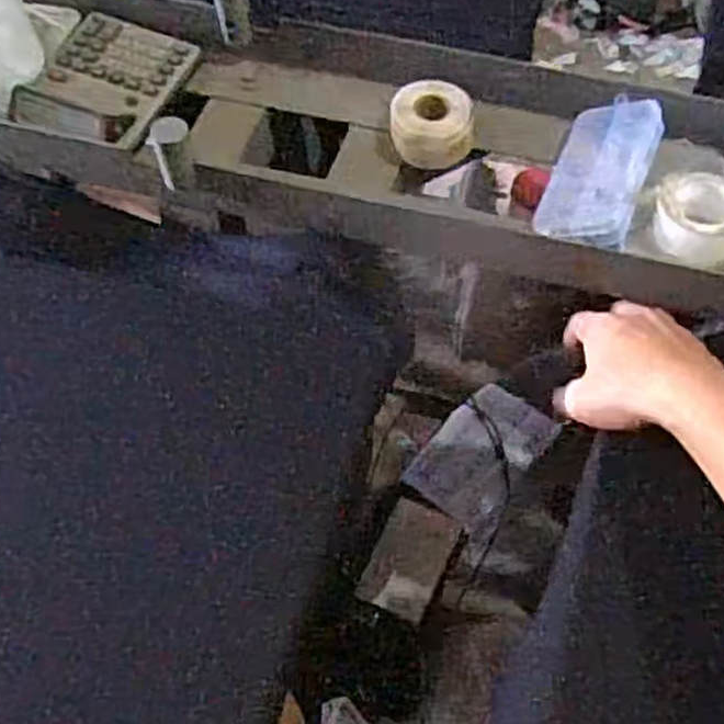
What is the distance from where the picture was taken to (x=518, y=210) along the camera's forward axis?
66.3 cm

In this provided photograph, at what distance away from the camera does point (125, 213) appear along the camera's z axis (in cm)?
69.6

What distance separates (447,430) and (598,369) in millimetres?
762

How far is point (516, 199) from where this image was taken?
2.181 feet

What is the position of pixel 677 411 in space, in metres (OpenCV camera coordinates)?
(0.168, 0.027, 0.450)

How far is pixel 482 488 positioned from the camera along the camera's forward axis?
1.20 metres

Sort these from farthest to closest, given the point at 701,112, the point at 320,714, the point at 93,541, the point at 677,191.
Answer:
the point at 320,714 > the point at 93,541 > the point at 701,112 > the point at 677,191

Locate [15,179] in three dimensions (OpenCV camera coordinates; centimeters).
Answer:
(-26.0, -13.8, 68.8)

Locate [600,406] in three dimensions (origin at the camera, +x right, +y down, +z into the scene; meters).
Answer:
(0.139, 0.026, 0.499)

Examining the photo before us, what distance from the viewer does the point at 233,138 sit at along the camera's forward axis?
28.04 inches

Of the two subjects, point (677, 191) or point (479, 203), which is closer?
point (677, 191)

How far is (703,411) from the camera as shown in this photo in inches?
17.15

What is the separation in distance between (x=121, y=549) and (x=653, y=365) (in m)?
0.47

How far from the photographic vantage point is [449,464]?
47.53 inches

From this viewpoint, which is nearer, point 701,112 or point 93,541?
point 701,112

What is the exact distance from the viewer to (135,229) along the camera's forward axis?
702mm

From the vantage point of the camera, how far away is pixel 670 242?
1.837ft

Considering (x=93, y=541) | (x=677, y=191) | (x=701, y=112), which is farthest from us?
(x=93, y=541)

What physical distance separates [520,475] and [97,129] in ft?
2.46

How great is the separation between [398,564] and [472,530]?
111 mm

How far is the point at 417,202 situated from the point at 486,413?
2.081 feet

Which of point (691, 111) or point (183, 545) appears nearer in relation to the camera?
point (691, 111)

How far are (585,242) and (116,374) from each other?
1.248ft
